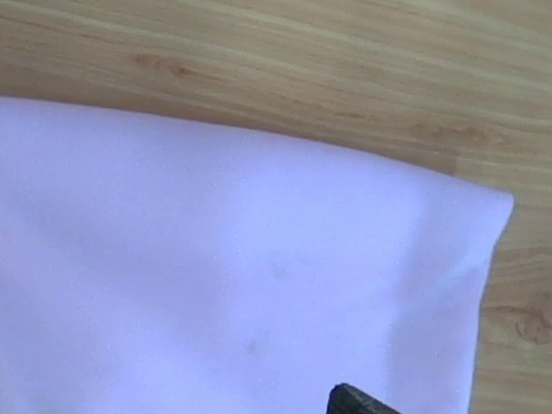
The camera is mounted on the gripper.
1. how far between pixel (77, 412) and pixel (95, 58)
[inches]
5.0 in
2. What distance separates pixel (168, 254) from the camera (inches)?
10.7 in
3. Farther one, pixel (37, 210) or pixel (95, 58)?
Pixel (95, 58)
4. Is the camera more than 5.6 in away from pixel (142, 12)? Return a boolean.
True
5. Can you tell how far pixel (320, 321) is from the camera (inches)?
12.3 in
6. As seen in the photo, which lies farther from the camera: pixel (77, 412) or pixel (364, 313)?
Pixel (364, 313)
